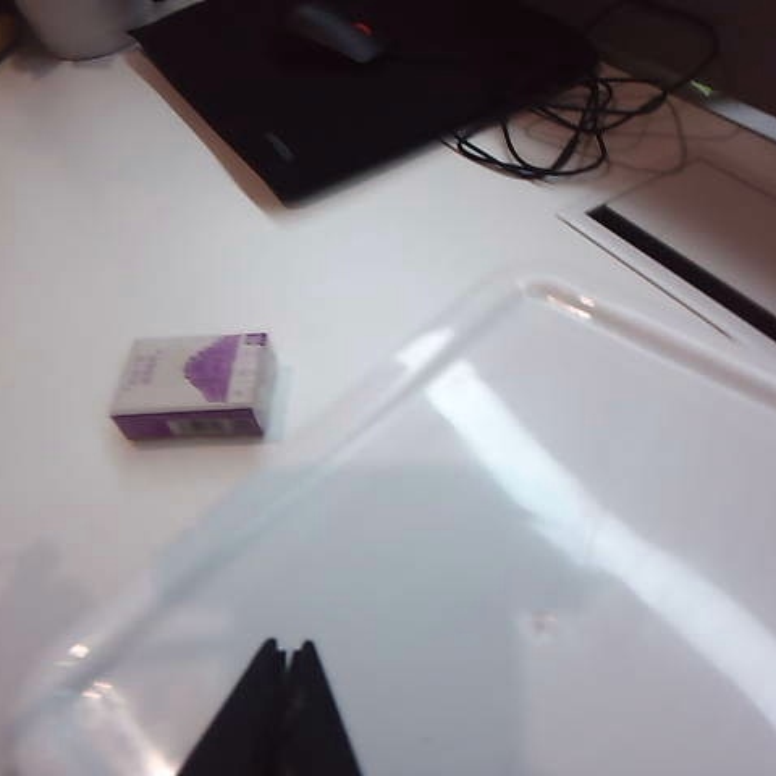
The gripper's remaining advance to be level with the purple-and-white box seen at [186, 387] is 25.0 cm.
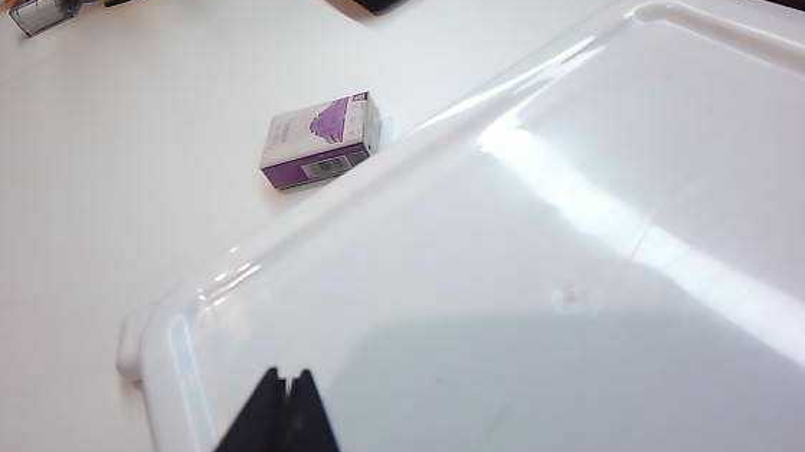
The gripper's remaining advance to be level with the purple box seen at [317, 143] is 29.6 cm.
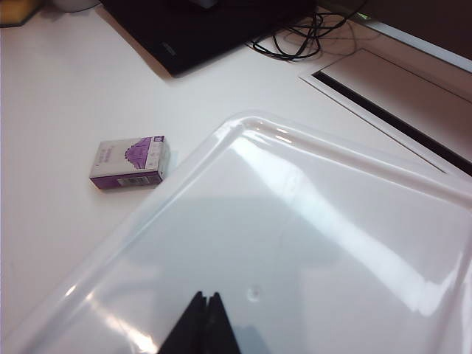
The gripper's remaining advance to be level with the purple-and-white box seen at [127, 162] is 24.6 cm.
